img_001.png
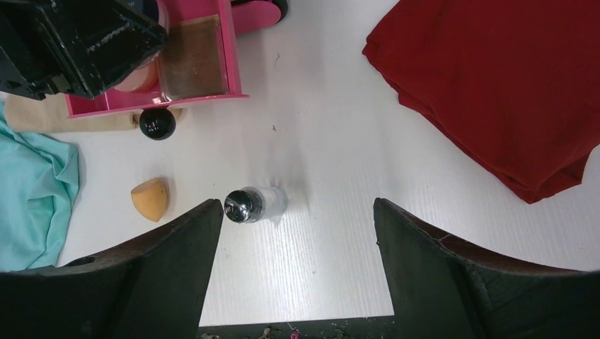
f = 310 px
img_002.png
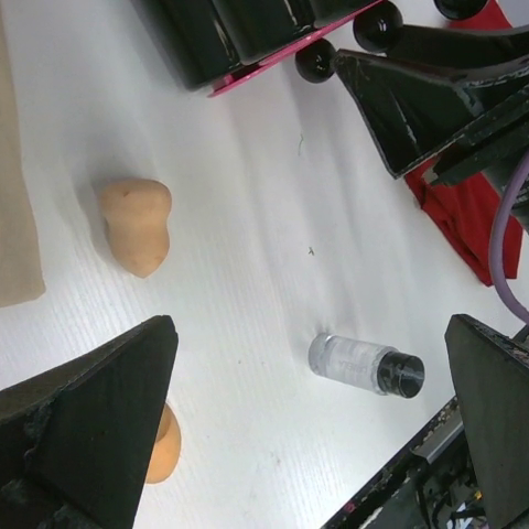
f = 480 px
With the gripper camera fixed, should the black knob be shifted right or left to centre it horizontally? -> Left.
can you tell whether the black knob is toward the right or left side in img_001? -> Left.
